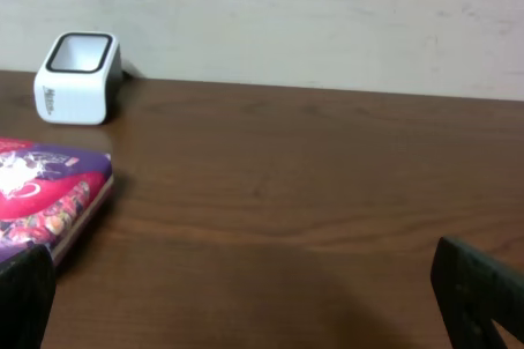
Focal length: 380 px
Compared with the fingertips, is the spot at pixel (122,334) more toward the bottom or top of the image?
The spot at pixel (122,334) is closer to the bottom edge than the fingertips.
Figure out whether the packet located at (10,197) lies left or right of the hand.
I'd say left.
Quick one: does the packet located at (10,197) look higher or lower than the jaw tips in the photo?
In the photo, the packet located at (10,197) appears higher than the jaw tips.
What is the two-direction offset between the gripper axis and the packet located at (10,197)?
It's 16.8 centimeters left and 8.2 centimeters down.
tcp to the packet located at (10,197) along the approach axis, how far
Roughly 16.0 centimeters.
